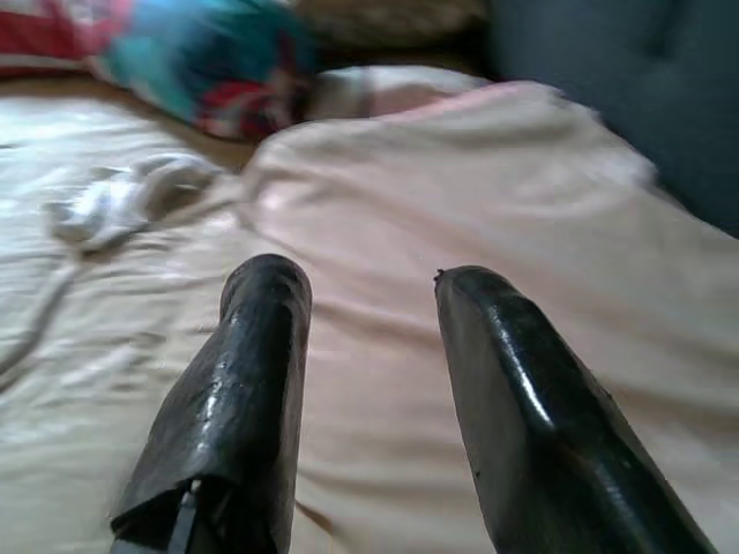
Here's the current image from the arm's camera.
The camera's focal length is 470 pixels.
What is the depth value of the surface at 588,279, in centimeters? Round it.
Roughly 27 cm.
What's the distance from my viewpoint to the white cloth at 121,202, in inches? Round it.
Roughly 20 in.
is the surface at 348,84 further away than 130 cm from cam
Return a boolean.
False
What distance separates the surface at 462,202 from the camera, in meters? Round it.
Roughly 0.33 m.
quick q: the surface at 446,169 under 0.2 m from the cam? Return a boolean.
False
